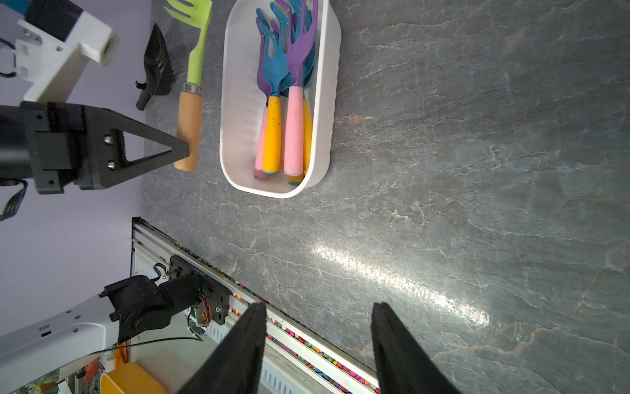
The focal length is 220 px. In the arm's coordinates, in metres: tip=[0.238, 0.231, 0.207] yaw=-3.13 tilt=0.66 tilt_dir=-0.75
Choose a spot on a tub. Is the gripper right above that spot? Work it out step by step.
Tub: pixel (239, 102)
Going straight down, the gripper lands at: (397, 233)
Error right in the picture ≈ -0.223 m
Error up in the picture ≈ 0.169 m
Picture right, in the arm's axes = (cos(yaw), sin(yaw)) = (cos(-3.13), sin(-3.13)) = (-1.000, -0.012)
Picture up, in the arm's axes = (-sin(yaw), cos(yaw)) = (0.012, -1.000)
Move = error right * picture right + error up * picture up = -0.223 * (-1.000, -0.012) + 0.169 * (0.012, -1.000) = (0.225, -0.166) m
Target = tip + move = (0.238, 0.231) + (0.225, -0.166) = (0.463, 0.065) m
Length of the move = sqrt(0.225^2 + (-0.166)^2) = 0.280 m
Lined up (within 0.02 m)? 0.280 >= 0.02, so no
